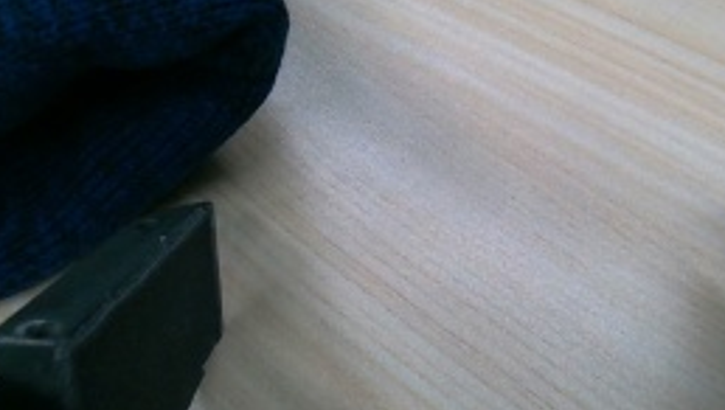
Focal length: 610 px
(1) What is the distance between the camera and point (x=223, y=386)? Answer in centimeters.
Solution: 10.2 centimeters
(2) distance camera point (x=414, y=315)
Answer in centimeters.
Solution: 10.4 centimeters
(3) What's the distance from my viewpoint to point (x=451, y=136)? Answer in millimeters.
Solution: 119 millimeters
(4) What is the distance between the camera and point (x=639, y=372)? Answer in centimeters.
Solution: 9.7 centimeters
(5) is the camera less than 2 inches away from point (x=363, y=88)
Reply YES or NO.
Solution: NO
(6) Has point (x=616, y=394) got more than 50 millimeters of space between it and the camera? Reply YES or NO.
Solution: YES
